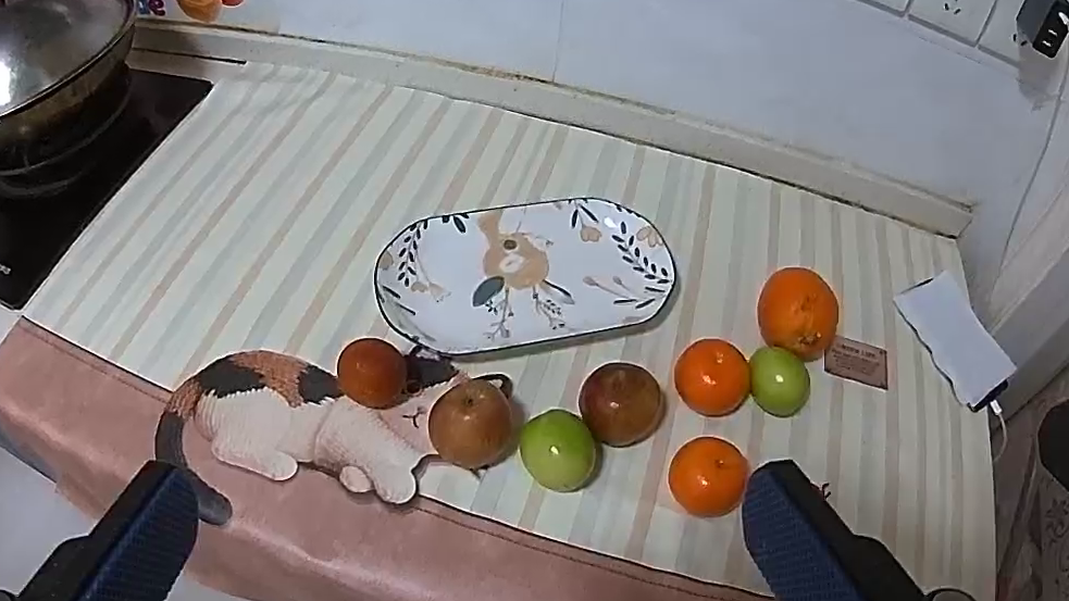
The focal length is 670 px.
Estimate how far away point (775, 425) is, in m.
0.530
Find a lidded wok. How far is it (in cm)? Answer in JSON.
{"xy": [26, 64], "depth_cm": 58.4}
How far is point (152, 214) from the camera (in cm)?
67.8
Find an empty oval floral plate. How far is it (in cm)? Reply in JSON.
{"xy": [527, 275], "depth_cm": 62.3}
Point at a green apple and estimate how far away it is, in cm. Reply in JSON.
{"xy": [556, 449], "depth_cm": 47.2}
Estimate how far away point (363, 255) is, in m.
0.646
